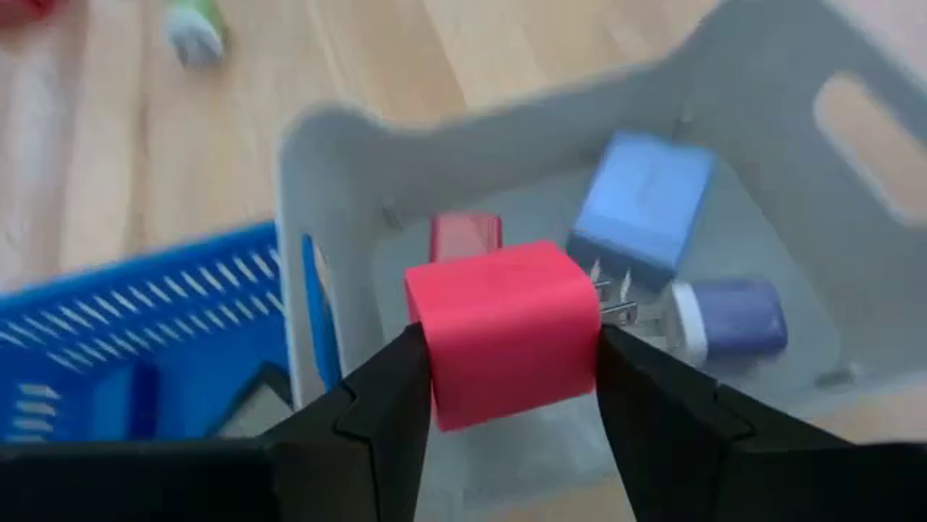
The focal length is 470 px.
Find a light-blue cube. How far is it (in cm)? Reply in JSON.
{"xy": [632, 229], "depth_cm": 18.4}
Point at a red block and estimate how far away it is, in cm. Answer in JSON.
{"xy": [503, 303], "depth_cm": 9.7}
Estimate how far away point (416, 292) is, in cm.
10.4
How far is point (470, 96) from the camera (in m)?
0.26
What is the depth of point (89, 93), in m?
0.30
